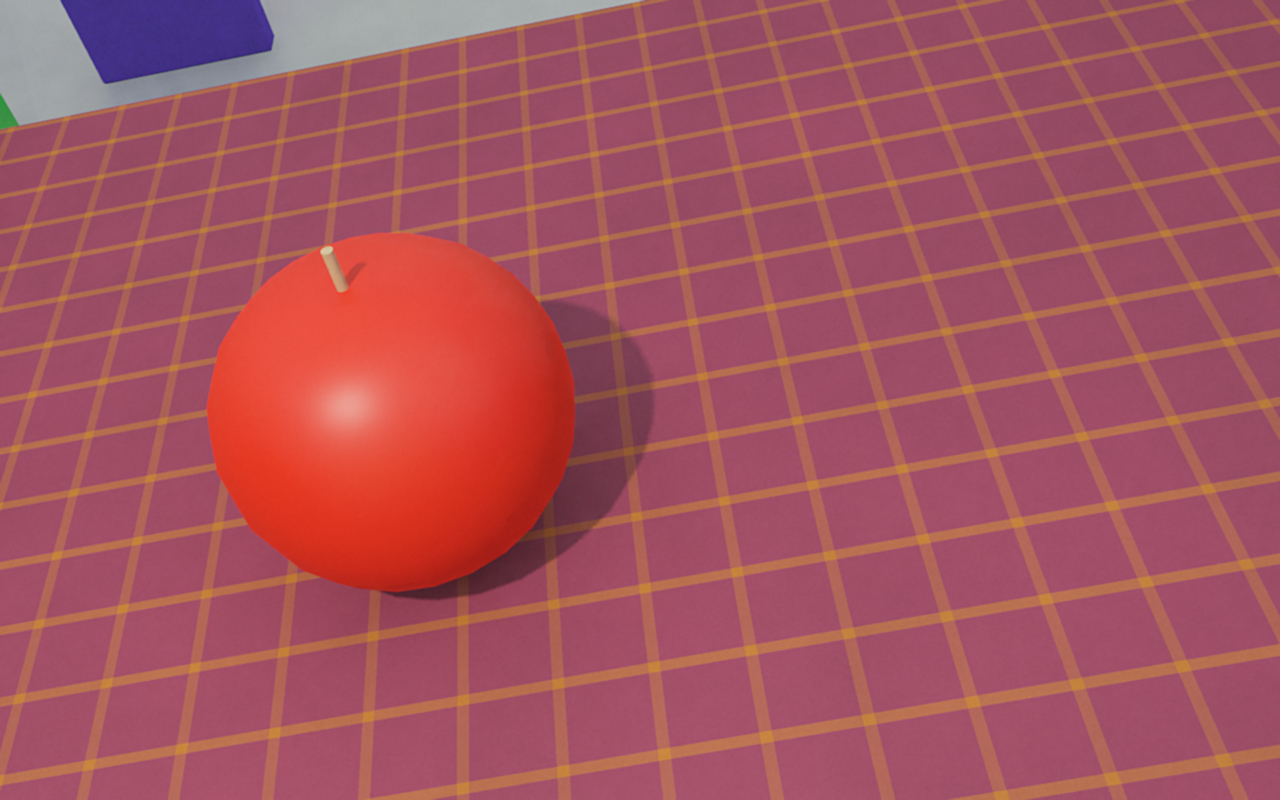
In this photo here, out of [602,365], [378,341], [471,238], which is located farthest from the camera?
[471,238]

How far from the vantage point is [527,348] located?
0.948 feet

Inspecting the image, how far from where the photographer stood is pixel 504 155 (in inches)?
17.23

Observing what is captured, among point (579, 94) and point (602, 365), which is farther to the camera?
point (579, 94)

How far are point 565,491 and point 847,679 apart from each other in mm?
87

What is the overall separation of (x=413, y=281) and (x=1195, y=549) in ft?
0.578

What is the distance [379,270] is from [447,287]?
0.049 feet

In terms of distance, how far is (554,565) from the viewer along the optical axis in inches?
12.59

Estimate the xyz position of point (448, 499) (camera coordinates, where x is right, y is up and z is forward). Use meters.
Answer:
(-0.039, -0.020, 0.278)

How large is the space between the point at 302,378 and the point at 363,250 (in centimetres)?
3.5

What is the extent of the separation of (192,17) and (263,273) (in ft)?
6.227

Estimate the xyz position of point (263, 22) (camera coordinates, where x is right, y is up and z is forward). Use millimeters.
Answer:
(-597, 598, 2166)

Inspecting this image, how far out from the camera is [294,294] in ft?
0.939

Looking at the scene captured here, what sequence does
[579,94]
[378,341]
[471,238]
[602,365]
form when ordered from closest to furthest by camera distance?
[378,341]
[602,365]
[471,238]
[579,94]

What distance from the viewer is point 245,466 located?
0.922ft

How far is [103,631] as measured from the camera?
1.079ft

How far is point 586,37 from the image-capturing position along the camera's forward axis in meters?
0.479

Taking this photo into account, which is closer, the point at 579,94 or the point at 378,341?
the point at 378,341

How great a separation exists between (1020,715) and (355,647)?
147 millimetres

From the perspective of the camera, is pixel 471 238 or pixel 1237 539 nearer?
pixel 1237 539

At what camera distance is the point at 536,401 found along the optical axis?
287 mm

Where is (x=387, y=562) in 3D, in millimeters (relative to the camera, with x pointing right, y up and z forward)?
(-53, -34, 285)

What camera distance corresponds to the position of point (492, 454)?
0.918 feet
